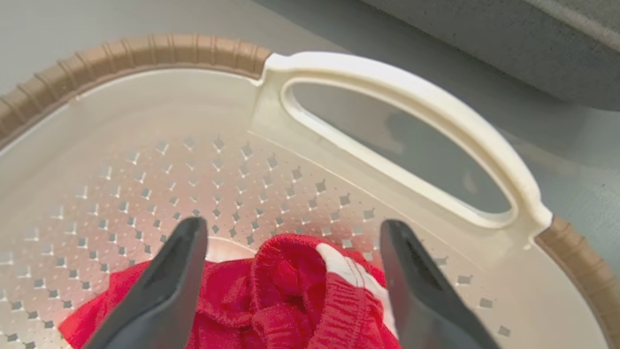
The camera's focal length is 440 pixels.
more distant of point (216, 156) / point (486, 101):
Point (486, 101)
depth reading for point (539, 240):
16.1 centimeters
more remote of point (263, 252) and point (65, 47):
Point (65, 47)
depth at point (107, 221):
19.6 centimeters
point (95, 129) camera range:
15.8 centimeters
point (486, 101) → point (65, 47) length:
36.2 centimeters
